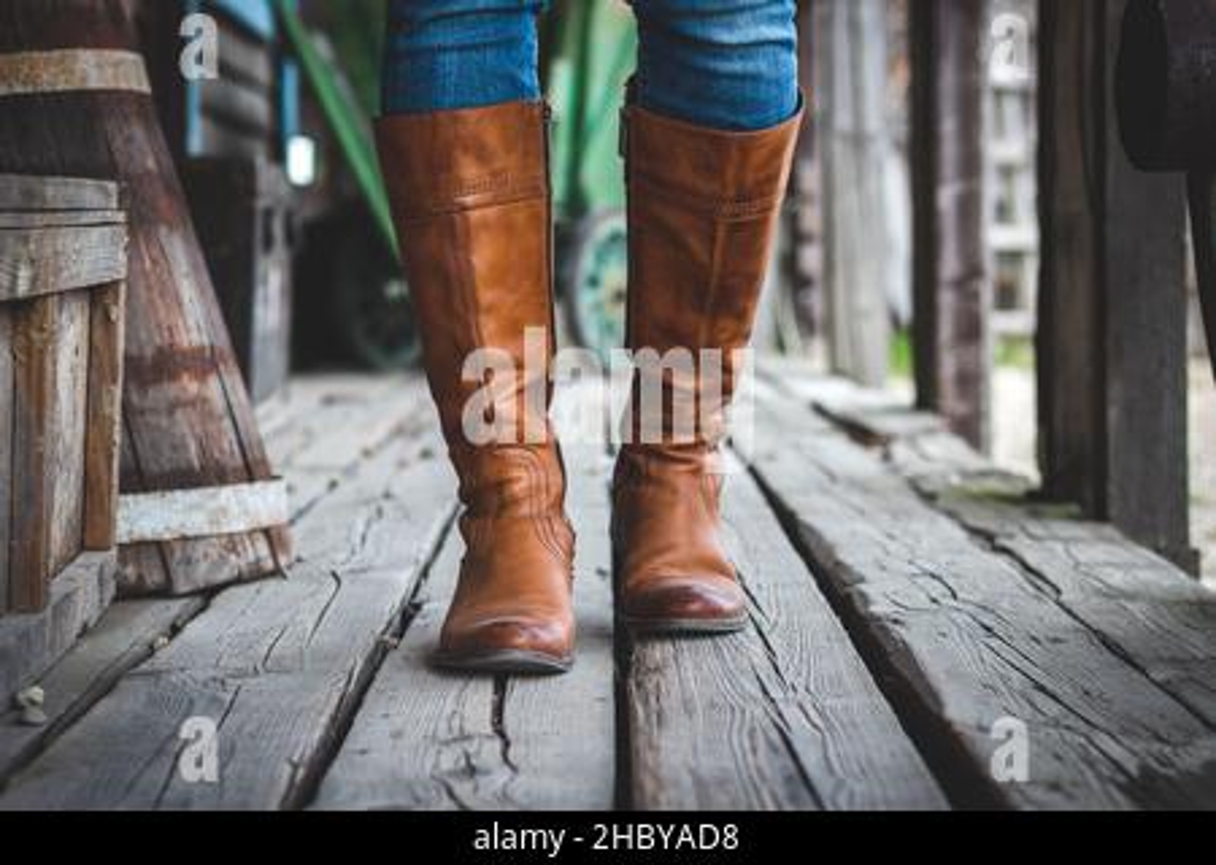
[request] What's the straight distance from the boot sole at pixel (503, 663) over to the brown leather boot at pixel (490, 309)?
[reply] 0.24 m
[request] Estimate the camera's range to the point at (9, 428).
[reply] 1.72 m
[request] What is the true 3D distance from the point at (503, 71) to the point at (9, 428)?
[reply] 0.40 m
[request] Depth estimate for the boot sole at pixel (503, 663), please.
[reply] 1.73 m
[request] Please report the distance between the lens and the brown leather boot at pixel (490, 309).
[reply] 1.81 m
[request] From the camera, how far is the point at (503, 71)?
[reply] 1.79 m
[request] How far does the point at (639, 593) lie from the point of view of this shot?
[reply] 1.85 m
